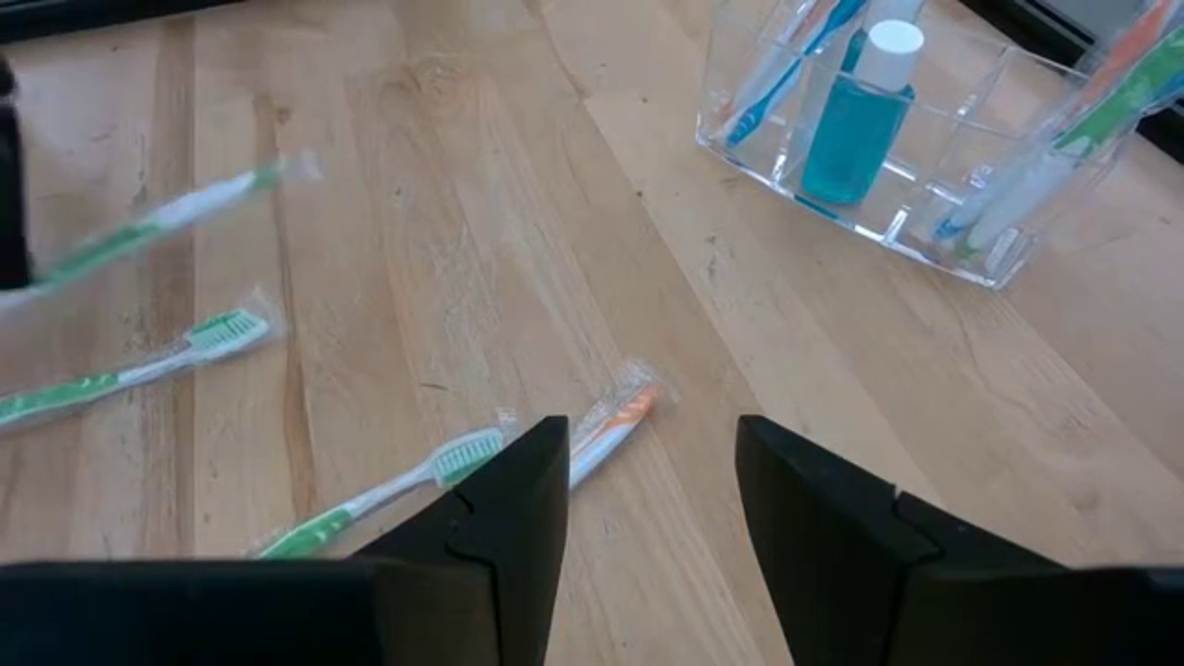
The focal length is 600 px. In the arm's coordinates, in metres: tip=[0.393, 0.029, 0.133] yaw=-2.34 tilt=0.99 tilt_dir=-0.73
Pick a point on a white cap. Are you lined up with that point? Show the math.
White cap: pixel (894, 45)
Spot straight below the gripper: (649, 601)
Offset right in the picture ≈ 0.111 m
Offset up in the picture ≈ 0.192 m
Picture right, in the arm's axes = (cos(yaw), sin(yaw)) = (cos(-2.34), sin(-2.34)) = (-0.696, -0.718)
Picture up, in the arm's axes = (-sin(yaw), cos(yaw)) = (0.718, -0.696)
Move = offset right × picture right + offset up × picture up = 0.111 × (-0.696, -0.718) + 0.192 × (0.718, -0.696) = (0.061, -0.213) m
New position = tip + move = (0.393, 0.029) + (0.061, -0.213) = (0.454, -0.184) m
Distance to move = √(0.061² + (-0.213)²) = 0.222 m
Lined up (within 0.02 m)? 0.222 ≥ 0.02, so no
